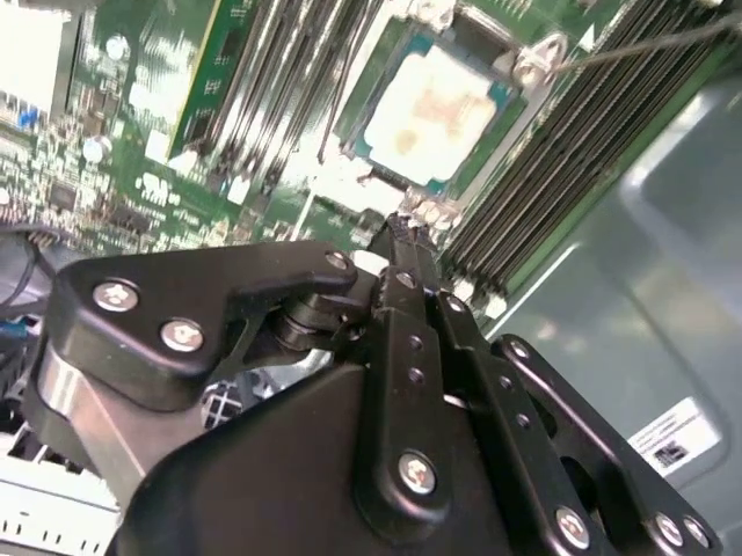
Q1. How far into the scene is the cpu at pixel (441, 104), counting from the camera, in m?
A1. That's 0.183m.

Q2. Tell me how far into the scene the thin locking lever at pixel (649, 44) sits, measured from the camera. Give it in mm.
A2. 174mm from the camera.

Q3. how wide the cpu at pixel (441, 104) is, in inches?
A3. About 1.7in across.

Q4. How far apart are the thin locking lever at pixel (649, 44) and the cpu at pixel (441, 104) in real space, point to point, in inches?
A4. Best guess: 3.2in.

